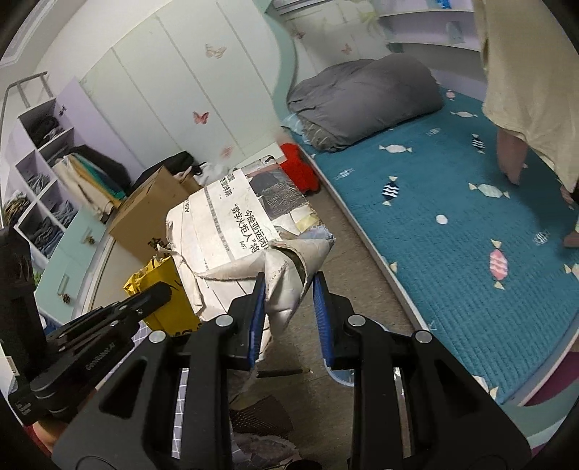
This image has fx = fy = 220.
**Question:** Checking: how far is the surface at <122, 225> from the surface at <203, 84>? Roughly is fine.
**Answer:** 106cm

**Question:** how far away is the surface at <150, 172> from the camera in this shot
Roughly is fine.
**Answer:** 138cm

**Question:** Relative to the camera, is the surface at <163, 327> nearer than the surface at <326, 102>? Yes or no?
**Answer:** Yes

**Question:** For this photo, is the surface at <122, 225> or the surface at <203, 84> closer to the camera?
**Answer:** The surface at <122, 225>

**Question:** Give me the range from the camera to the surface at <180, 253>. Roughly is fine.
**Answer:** 15cm

